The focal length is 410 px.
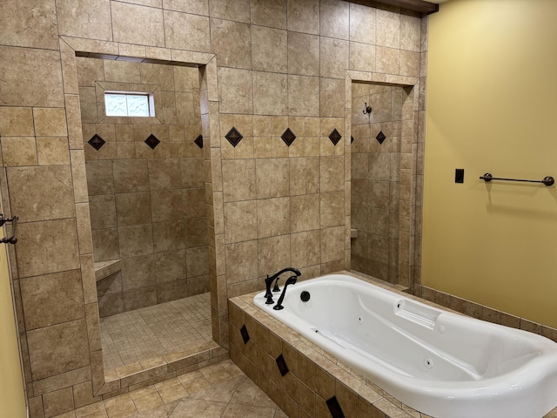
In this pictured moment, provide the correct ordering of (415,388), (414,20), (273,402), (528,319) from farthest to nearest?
(414,20) > (528,319) > (273,402) > (415,388)

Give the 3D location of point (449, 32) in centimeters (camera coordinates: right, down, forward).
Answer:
(138, -142, 327)

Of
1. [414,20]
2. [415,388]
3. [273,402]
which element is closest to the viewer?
[415,388]

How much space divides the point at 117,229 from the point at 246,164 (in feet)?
5.20

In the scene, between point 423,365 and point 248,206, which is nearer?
point 423,365

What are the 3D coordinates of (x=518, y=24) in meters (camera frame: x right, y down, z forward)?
(1.65, -1.26, 2.79)

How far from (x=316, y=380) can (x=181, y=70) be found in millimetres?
3028

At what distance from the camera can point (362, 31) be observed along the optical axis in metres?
3.23

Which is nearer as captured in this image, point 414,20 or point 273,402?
point 273,402

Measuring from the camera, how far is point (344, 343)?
2889 mm

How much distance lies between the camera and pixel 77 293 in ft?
7.84

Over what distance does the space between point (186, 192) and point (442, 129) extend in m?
2.42

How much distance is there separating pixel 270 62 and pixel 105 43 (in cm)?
109

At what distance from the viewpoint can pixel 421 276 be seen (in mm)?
3727

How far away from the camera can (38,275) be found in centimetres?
228

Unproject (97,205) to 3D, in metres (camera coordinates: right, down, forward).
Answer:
(-1.61, -0.03, 3.61)

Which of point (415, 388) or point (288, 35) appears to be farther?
point (288, 35)

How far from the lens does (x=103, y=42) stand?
232 centimetres

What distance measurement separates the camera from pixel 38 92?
2180 mm

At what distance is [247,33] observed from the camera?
2.78 m

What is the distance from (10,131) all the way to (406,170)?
9.76 feet

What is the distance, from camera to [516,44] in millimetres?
2809

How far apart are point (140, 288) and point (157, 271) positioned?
0.22 m
